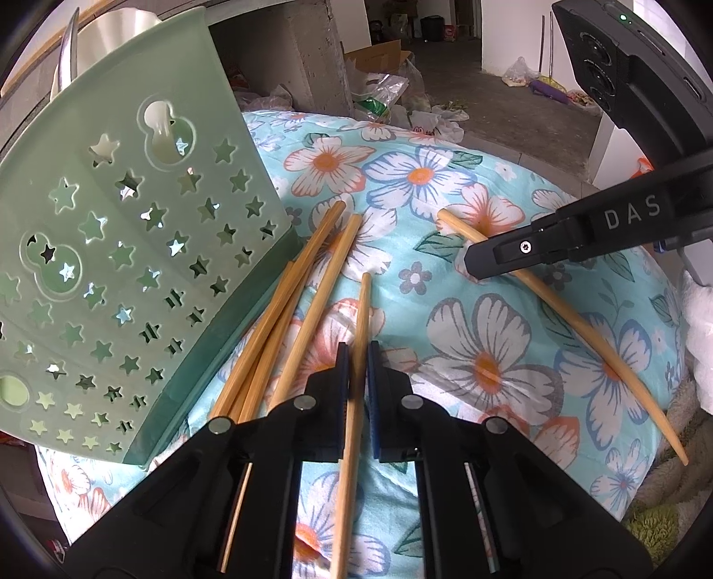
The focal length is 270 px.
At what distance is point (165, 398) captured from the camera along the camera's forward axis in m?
0.106

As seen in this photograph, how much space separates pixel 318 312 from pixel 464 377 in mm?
75

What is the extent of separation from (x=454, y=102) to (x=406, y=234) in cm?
169.6

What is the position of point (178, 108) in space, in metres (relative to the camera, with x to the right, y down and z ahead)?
(-0.061, -0.059, 0.063)

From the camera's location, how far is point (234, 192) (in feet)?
0.342

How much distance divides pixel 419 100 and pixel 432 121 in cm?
37.8

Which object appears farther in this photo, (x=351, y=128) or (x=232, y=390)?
(x=351, y=128)

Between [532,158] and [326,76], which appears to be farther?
[532,158]

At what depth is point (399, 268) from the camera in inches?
5.58

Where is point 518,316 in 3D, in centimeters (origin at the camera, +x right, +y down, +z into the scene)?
(7.9, 1.6, 11.8)

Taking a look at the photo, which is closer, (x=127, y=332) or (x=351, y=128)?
(x=127, y=332)

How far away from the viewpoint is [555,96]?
1335mm

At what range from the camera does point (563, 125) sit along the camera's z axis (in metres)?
1.139

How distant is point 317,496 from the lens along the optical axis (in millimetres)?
89

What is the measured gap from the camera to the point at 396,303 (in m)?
0.131

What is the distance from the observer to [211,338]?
4.86 inches

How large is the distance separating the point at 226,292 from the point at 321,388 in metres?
0.069

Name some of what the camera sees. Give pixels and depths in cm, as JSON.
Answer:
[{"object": "turquoise floral cloth", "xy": [490, 356], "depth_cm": 11.1}, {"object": "cardboard box", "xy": [378, 53], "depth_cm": 77.8}, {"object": "pale green star-punched utensil holder", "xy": [133, 249], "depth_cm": 7.3}, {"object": "bamboo chopstick", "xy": [363, 307], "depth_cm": 13.1}]
